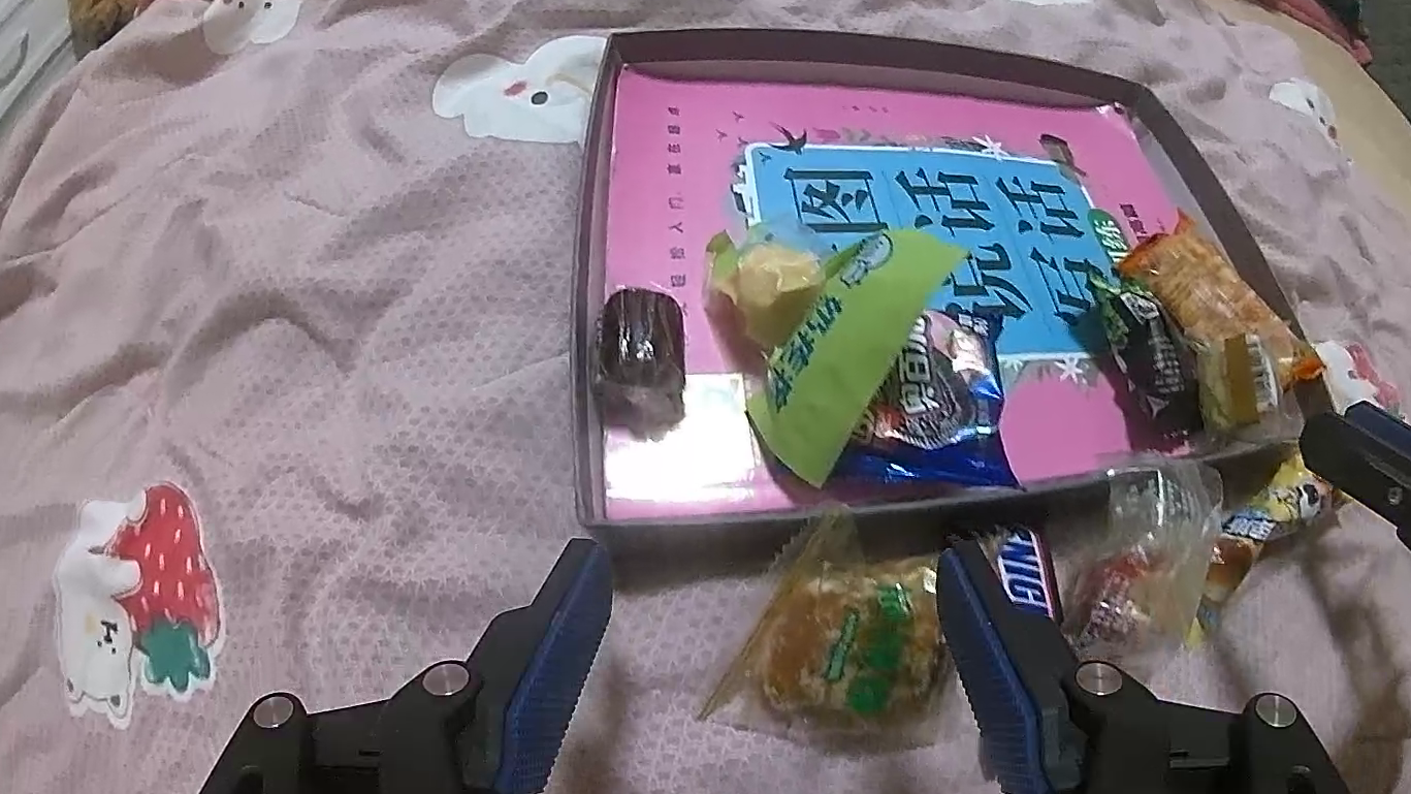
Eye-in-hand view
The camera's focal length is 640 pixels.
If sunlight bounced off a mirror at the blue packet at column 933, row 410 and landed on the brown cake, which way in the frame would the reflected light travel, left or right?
left

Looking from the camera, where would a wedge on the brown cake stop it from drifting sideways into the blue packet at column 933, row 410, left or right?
right

